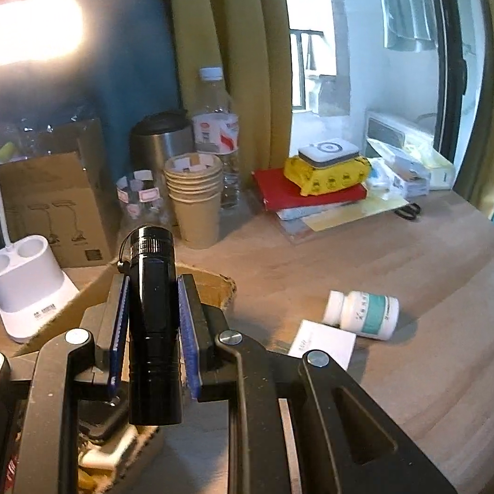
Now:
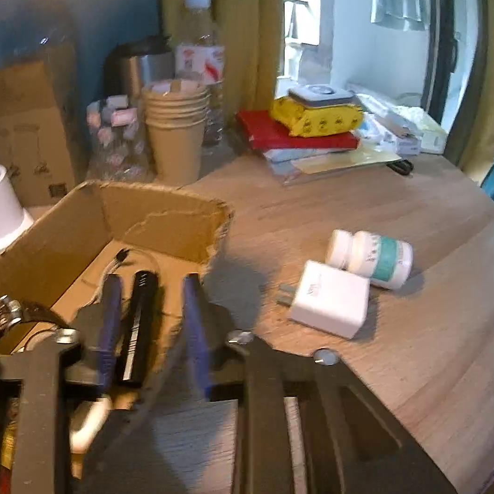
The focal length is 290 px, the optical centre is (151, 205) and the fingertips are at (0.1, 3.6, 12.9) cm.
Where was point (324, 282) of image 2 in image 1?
[315, 339]
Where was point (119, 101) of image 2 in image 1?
[145, 176]
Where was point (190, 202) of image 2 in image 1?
[203, 276]
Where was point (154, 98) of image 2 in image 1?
[175, 176]
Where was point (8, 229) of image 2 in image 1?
[51, 290]
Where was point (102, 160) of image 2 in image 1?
[131, 228]
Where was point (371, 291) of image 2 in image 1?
[361, 343]
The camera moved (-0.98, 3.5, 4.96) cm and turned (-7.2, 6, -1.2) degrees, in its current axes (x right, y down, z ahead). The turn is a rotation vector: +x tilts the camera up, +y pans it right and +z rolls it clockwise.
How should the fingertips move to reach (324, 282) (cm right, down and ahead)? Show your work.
Same point in image 1: (315, 339)
Lens distortion: too large to triangulate
Estimated depth ≈ 17.9 cm
Right of the camera ≈ 12.7 cm
Down from the camera ≈ 5.6 cm
Offset = (right, down, depth) − fingertips = (12.7, 5.6, 17.9) − (0.1, 3.6, 12.9) = (12.6, 2.0, 5.0) cm
Between the fingers? no
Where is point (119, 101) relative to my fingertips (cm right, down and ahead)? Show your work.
Same point in image 1: (145, 176)
Lens distortion: too large to triangulate
Estimated depth ≈ 32.9 cm
Right of the camera ≈ -3.8 cm
Down from the camera ≈ -12.4 cm
Offset = (right, down, depth) − fingertips = (-3.8, -12.4, 32.9) − (0.1, 3.6, 12.9) = (-3.9, -16.0, 20.0) cm
Between the fingers? no
